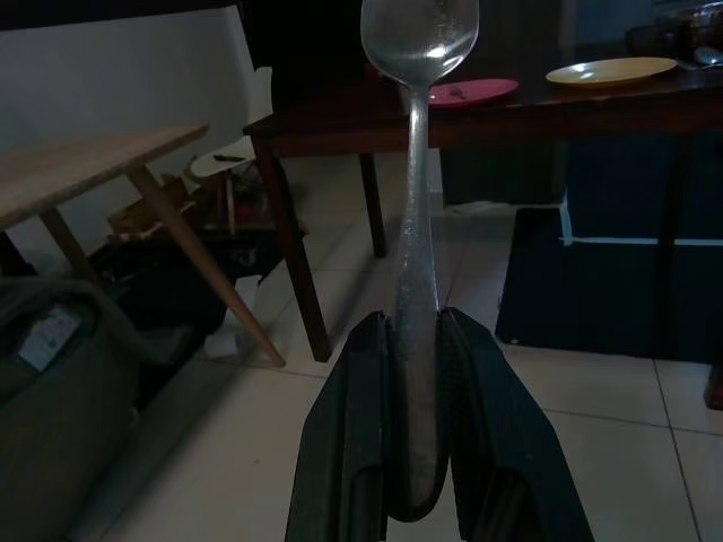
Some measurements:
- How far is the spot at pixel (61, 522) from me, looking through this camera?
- Looks like 93.6 cm.
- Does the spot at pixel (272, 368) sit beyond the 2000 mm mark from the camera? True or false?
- False.
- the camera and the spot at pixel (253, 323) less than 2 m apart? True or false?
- True.
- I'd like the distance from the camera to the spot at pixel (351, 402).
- Somewhere near 7.3 cm.
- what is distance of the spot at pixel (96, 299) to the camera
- Looks like 108.7 cm.
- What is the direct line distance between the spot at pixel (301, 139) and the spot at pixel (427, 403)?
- 91.0 cm
